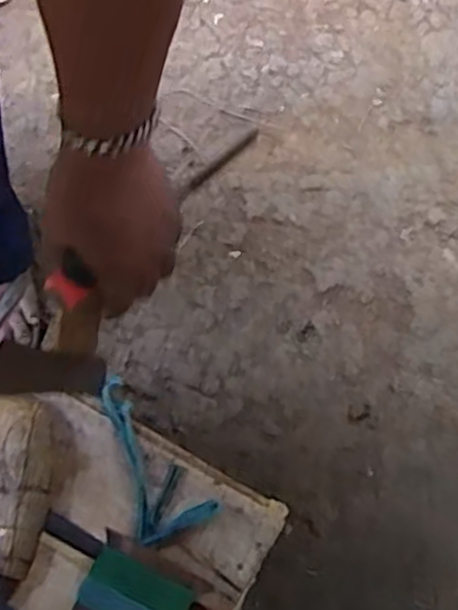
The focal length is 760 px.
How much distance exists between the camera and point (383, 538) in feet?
2.83

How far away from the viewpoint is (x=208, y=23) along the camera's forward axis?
43.33 inches

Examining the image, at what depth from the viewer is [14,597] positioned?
0.64m

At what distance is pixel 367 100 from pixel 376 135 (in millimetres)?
56

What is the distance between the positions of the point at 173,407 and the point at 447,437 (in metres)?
0.33

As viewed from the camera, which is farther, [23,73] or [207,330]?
[23,73]

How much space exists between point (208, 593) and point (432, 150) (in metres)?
0.65

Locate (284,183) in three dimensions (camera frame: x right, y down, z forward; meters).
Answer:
(0.072, -0.158, 0.998)

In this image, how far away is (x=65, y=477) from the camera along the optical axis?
69.1cm

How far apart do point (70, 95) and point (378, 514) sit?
60.9cm

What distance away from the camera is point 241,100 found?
1.05 metres

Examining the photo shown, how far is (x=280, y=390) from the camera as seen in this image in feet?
2.95

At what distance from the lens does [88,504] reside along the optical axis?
2.208 feet

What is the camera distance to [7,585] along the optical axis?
2.120 feet

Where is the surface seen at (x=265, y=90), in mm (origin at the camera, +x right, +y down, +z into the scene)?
(50, -291, 1047)

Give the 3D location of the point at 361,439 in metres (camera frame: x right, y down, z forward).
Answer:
(0.156, 0.160, 0.892)

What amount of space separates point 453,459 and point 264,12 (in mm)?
671

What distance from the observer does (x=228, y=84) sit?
1.06m

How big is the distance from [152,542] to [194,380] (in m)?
0.29
